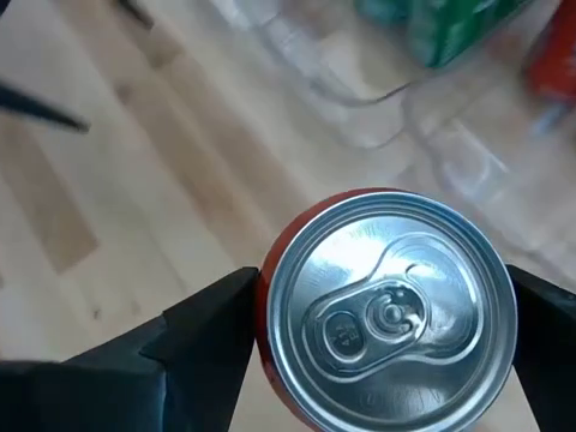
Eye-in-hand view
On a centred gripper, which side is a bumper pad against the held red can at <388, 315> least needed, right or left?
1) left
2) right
1
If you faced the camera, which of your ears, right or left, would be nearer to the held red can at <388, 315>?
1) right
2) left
2
